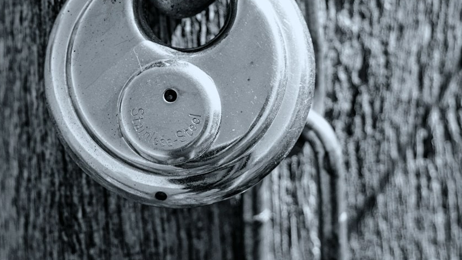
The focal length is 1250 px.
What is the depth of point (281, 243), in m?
0.370
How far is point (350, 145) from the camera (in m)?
0.373
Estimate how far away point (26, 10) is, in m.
0.364
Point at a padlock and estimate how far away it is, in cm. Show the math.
Location: (179, 90)
Opposite edges: (45, 88), (312, 80)
Size in the image = √((312 − 45)² + (88 − 80)²) = 267 px
Physical size ≈ 7.0 cm
Depth = focal length × physical size ÷ size in the image = 1250 × 7.0 ÷ 267 = 32.8 cm
